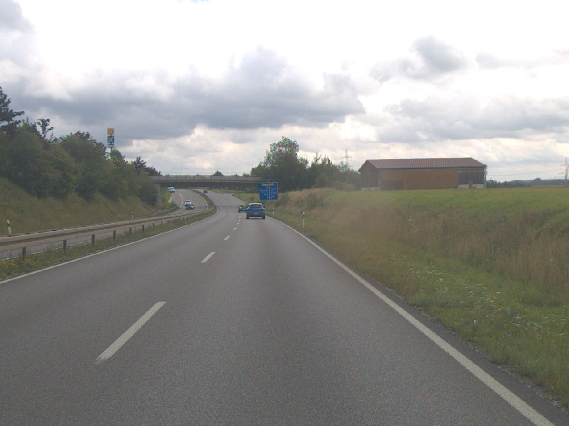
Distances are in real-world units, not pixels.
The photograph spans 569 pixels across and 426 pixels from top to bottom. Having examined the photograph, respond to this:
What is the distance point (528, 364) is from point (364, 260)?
1207 cm

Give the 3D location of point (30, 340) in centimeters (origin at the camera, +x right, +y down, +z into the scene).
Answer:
(-289, 138, 821)

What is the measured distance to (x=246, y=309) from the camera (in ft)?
34.5

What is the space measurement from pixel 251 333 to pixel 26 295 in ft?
18.0

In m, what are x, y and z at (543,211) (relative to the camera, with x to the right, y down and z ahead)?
(7.44, -0.03, 20.71)

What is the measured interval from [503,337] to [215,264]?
1085cm

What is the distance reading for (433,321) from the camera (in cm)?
951

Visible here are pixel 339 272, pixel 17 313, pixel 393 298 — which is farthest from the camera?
pixel 339 272

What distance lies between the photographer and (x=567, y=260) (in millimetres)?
15391

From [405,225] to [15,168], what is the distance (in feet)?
173

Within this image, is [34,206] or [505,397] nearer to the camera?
[505,397]

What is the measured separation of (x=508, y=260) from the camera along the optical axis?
17455mm

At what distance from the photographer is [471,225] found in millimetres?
23725

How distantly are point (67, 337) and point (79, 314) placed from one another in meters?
1.83

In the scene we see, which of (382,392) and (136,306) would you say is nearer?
(382,392)

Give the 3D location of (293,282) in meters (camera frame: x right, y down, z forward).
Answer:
(0.18, 1.31, 14.26)

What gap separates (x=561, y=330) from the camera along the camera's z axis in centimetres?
938

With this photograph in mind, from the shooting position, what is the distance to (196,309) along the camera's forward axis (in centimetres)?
1058

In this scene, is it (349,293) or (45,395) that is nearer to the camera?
(45,395)

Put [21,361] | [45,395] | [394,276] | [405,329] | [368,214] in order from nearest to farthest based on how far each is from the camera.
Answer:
[45,395] → [21,361] → [405,329] → [394,276] → [368,214]

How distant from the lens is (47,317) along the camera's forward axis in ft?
32.2

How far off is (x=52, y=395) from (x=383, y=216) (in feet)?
110

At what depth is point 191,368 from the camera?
6819 millimetres
